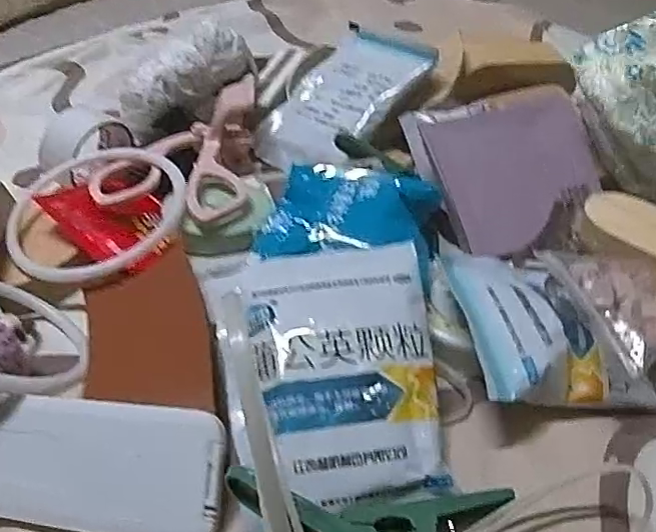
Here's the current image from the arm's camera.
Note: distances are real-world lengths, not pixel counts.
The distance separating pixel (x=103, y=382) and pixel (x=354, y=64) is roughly 21.7 centimetres.
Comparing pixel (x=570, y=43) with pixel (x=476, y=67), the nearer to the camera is pixel (x=476, y=67).
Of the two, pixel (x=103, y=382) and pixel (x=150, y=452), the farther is pixel (x=103, y=382).
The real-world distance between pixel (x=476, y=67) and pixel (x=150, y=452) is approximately 26.1 centimetres.
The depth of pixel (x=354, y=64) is 32.2 centimetres.
